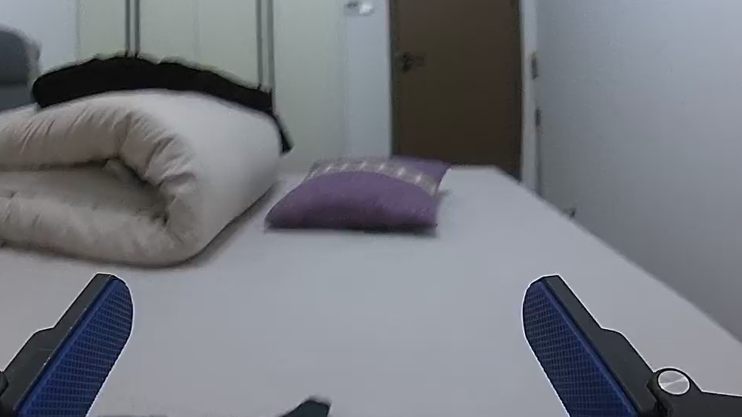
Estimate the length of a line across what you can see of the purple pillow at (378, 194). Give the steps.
True span ~ 42.3 cm
Edges: (288, 194), (440, 194)
Apparent span = 440 - 288 = 152 px
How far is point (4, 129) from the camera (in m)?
1.039
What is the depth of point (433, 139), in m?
3.257
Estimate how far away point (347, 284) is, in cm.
89.2
